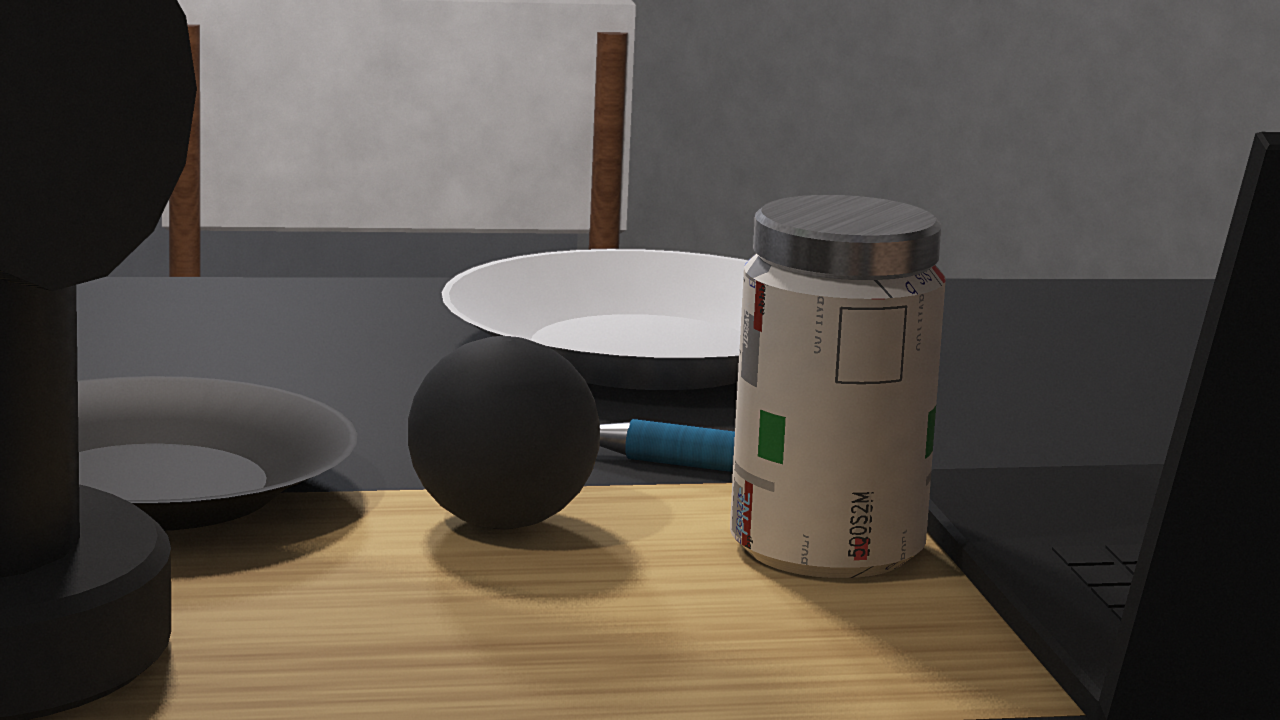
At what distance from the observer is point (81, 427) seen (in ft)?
3.40

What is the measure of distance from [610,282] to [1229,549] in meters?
0.51

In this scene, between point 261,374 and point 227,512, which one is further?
point 261,374

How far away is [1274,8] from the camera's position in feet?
13.42

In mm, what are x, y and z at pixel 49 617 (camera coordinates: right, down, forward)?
(-167, 73, 797)

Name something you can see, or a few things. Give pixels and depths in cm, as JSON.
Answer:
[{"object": "jar", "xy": [837, 385], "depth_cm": 92.0}, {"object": "plate", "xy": [203, 444], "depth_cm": 103.9}]

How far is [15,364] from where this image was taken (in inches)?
31.55

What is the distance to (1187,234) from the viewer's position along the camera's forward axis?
4.25m

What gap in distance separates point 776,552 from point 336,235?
356.2 cm

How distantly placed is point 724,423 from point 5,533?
1.202ft

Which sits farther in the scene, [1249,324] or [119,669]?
[119,669]

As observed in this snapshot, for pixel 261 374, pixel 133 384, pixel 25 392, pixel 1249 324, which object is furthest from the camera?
pixel 261 374

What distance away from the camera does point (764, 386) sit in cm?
93.2

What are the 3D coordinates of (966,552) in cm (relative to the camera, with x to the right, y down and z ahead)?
(11.0, 6.5, 94.5)

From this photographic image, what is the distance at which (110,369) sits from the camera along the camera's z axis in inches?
45.00

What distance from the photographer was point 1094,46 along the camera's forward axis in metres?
4.28

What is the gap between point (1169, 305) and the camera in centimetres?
131.4

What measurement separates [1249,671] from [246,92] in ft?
5.87
